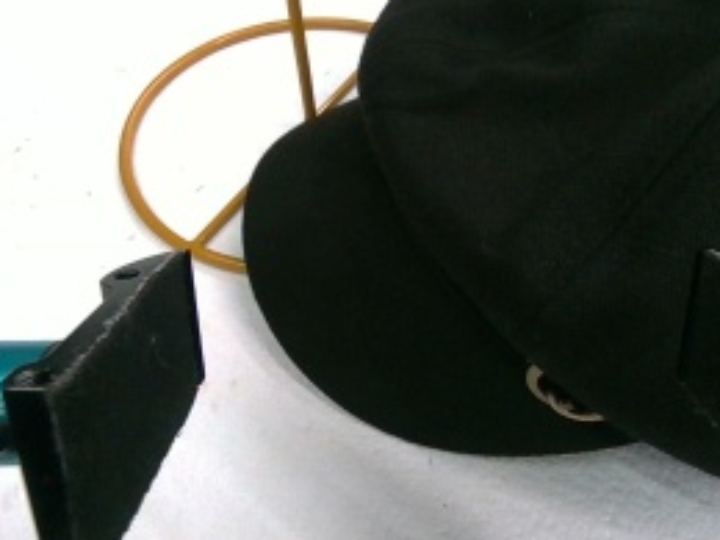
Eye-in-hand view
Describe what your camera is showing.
A black cap with a small metallic emblem rests on a golden wire stand over a white surface, with black gripper fingers at the left and right edges.
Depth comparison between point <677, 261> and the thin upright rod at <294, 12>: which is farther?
thin upright rod at <294, 12>
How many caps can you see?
I can see one cap.
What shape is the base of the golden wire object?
It looks like a round ring.
